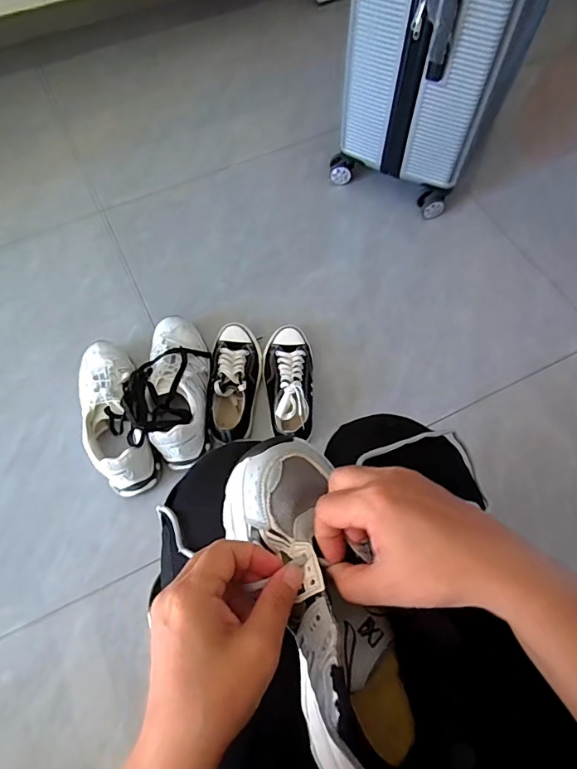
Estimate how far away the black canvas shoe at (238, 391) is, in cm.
84.5
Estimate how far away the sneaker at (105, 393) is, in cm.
79.2
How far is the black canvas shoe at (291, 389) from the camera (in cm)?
84.3
